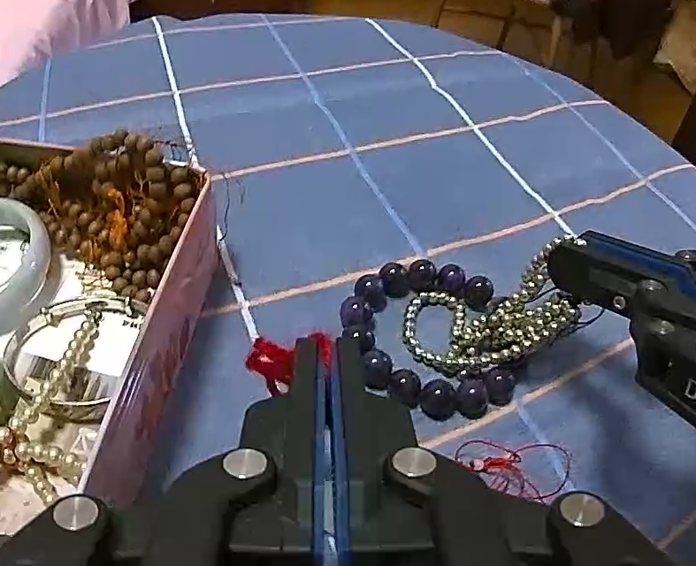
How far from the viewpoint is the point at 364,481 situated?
0.266 feet

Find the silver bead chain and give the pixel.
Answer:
(492, 321)

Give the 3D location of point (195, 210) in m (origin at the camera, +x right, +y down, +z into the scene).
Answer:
(-0.058, -0.027, 0.203)

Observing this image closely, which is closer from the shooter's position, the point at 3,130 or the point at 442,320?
the point at 442,320

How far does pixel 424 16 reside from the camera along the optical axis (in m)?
1.957

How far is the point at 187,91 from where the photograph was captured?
33.4 cm

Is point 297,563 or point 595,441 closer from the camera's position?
point 297,563

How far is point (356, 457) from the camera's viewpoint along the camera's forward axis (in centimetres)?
8.6

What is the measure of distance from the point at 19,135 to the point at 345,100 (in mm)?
215

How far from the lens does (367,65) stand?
38.2cm

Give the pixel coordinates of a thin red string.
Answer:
(509, 467)

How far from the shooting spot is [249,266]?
25.2 centimetres

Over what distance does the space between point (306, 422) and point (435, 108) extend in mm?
305

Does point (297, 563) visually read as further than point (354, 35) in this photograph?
No

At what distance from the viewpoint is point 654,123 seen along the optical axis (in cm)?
164.9

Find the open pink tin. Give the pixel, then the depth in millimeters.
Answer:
(173, 339), 195 millimeters

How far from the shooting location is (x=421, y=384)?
215mm

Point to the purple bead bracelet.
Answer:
(376, 368)

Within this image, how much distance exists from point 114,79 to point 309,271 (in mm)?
210

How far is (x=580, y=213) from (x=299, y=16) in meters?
0.292

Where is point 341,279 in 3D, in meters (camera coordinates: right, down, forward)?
(-0.003, -0.001, 0.253)
